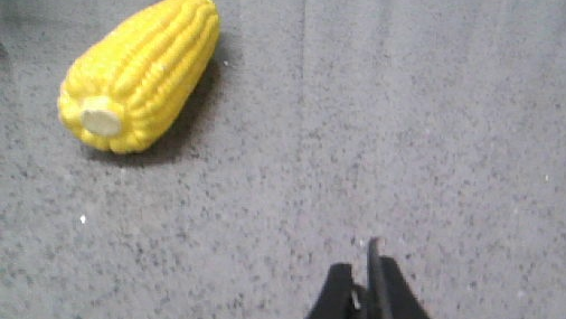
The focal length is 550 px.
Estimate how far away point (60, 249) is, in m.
0.21
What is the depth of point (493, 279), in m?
0.22
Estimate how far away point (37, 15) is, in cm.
42.4
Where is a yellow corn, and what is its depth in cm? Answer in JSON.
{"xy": [125, 90], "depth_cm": 25.1}
